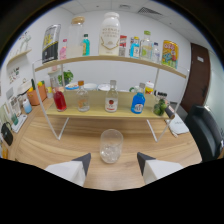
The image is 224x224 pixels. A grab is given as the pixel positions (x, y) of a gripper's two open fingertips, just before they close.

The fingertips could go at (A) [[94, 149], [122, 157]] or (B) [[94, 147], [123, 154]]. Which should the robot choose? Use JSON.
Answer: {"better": "B", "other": "slips"}

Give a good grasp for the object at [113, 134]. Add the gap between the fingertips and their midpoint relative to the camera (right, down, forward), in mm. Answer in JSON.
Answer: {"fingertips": [[97, 140], [125, 144]], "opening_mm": 82, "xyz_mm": [-1, 88, 245]}

